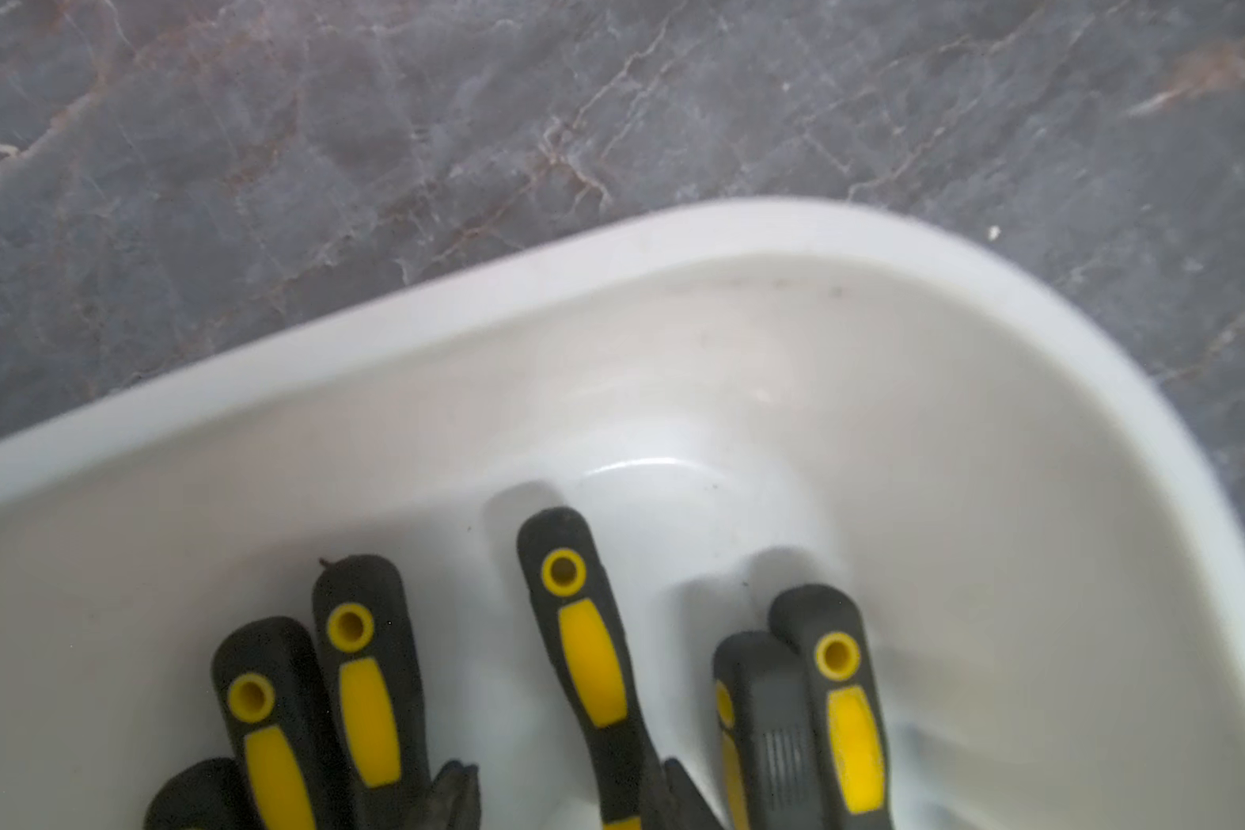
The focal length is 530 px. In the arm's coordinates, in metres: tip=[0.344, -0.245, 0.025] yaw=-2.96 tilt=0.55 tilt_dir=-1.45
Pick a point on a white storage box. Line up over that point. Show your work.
White storage box: at (1098, 675)
Going straight down, the gripper lands at: (556, 746)
Gap right in the image ≈ 0.064 m
Gap up in the image ≈ 0.026 m
Image right, in the arm's axes = (cos(yaw), sin(yaw)) = (cos(-2.96), sin(-2.96)) = (-0.984, -0.181)
Image up, in the arm's axes = (-sin(yaw), cos(yaw)) = (0.181, -0.984)
Move = gap right · image right + gap up · image up = 0.064 · (-0.984, -0.181) + 0.026 · (0.181, -0.984) = (-0.058, -0.037) m
Target = tip + move = (0.344, -0.245) + (-0.058, -0.037) = (0.286, -0.282) m
Length of the move = √((-0.058)² + (-0.037)²) = 0.069 m
Lined up before moving (within 0.02 m)? 0.069 ≥ 0.02, so no
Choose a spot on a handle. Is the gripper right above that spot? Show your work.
Handle: at (571, 599)
Going straight down, the gripper lands at: (556, 746)
Gap right in the image ≈ 0.002 m
Gap up in the image ≈ 0.030 m
Image right, in the arm's axes = (cos(yaw), sin(yaw)) = (cos(-2.96), sin(-2.96)) = (-0.984, -0.181)
Image up, in the arm's axes = (-sin(yaw), cos(yaw)) = (0.181, -0.984)
Move = gap right · image right + gap up · image up = 0.002 · (-0.984, -0.181) + 0.030 · (0.181, -0.984) = (0.003, -0.030) m
Target = tip + move = (0.344, -0.245) + (0.003, -0.030) = (0.347, -0.275) m
Length of the move = √(0.003² + (-0.030)²) = 0.030 m
Lined up (within 0.02 m)? 0.030 ≥ 0.02, so no
